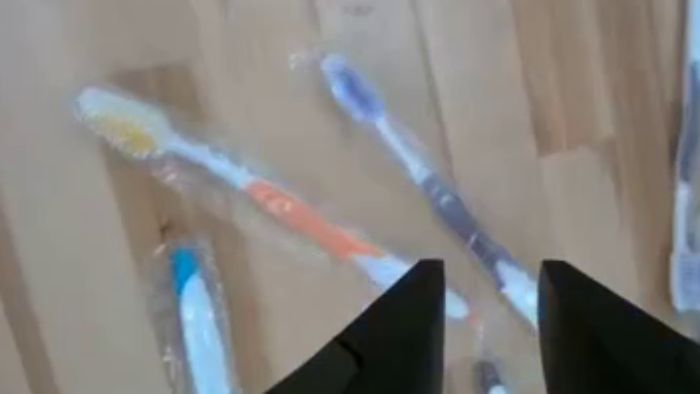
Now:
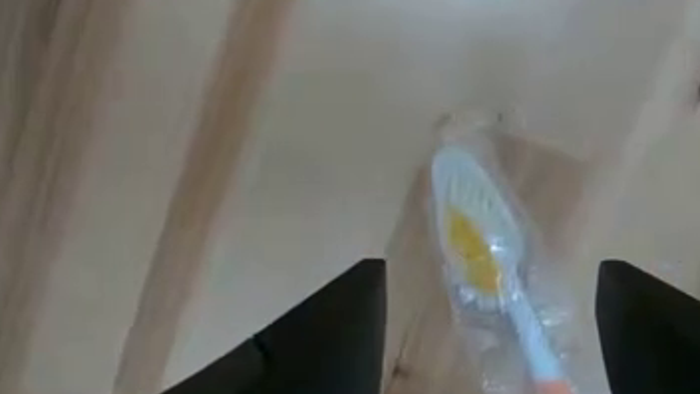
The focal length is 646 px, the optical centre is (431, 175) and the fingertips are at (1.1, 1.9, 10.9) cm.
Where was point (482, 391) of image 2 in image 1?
[218, 216]
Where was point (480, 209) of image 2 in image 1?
[123, 113]
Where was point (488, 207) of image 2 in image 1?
[129, 110]
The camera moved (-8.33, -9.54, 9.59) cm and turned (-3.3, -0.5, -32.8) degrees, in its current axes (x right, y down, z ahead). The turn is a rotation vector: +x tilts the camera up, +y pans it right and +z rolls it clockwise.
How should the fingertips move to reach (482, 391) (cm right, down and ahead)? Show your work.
Same point in image 1: (218, 216)
Lens distortion: small
Corrected for the turn = (218, 216) rotated by (3.3, 0.5, 32.8) degrees = (245, 60)
Disparity in y = 60 - 391 = -331 px
Pixels from centre = 60 - 175 = -115 px
Depth = (focal length * move down - pixels from centre * move ahead) / disparity = (646 * (-9.54) - (-115) * 9.59) / (-331) = (-6162.84 - (-1102.85)) / (-331) = -5059.99 / (-331) = 15.3 cm
Right of the camera = (x - centre x) * depth / focal length = (482 - 431) * 15.3 / 646 = 1.2 cm
Down from the camera = (y - centre y) * depth / focal length = (391 - 175) * 15.3 / 646 = 5.1 cm
From the fingertips = (right, down, depth) - fingertips = (1.2, 5.1, 15.3) - (1.1, 1.9, 10.9) = (0.1, 3.2, 4.4) cm
Between the fingers? no
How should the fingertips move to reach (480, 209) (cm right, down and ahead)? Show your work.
Same point in image 1: (123, 113)
Lens distortion: small
Corrected for the turn = (123, 113) rotated by (3.3, 0.5, 32.8) degrees = (219, -80)
Disparity in y = -80 - 209 = -289 px
Pixels from centre = -80 - 175 = -255 px
Depth = (focal length * move down - pixels from centre * move ahead) / disparity = (646 * (-9.54) - (-255) * 9.59) / (-289) = (-6162.84 - (-2445.45)) / (-289) = -3717.39 / (-289) = 12.9 cm
Right of the camera = (x - centre x) * depth / focal length = (480 - 431) * 12.9 / 646 = 1.0 cm
Down from the camera = (y - centre y) * depth / focal length = (209 - 175) * 12.9 / 646 = 0.7 cm
From the fingertips = (right, down, depth) - fingertips = (1.0, 0.7, 12.9) - (1.1, 1.9, 10.9) = (-0.1, -1.2, 2.0) cm
Between the fingers? no
